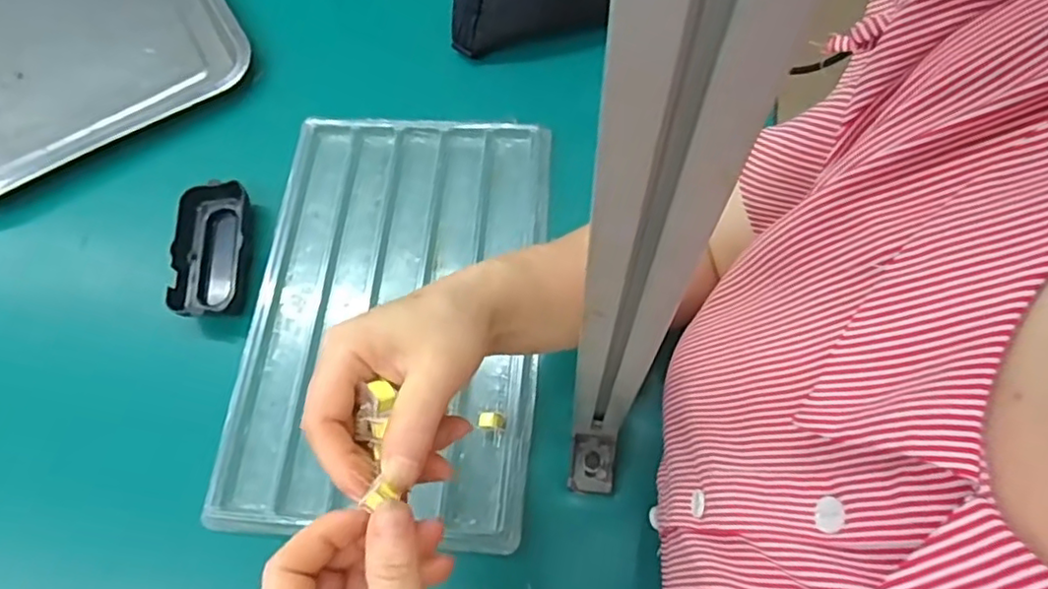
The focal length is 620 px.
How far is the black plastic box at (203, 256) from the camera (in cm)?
48.7
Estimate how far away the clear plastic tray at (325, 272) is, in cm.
46.9
